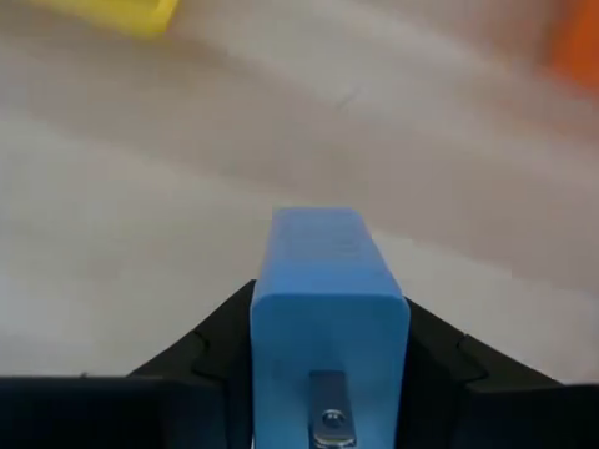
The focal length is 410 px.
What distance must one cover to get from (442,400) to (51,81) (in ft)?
0.620

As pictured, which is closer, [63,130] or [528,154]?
[63,130]

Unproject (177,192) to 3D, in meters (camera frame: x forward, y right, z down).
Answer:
(0.182, -0.056, -0.014)

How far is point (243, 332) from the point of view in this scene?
74mm

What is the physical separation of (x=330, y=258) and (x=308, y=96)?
122 millimetres

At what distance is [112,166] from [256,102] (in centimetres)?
7.1

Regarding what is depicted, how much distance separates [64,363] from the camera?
0.591 feet

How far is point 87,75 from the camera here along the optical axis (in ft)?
0.559

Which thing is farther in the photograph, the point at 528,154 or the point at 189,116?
the point at 528,154

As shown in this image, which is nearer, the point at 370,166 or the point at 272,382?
the point at 272,382

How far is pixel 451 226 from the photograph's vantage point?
0.672ft

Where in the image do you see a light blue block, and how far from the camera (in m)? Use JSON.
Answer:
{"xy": [328, 312], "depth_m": 0.069}

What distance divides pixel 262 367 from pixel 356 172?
137 mm

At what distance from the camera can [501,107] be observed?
203mm

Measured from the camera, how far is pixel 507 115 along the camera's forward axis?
20.4 centimetres

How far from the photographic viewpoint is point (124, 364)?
18.5 cm

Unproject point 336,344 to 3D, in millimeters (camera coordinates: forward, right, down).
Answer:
(70, 6, 21)

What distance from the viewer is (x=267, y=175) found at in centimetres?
18.7
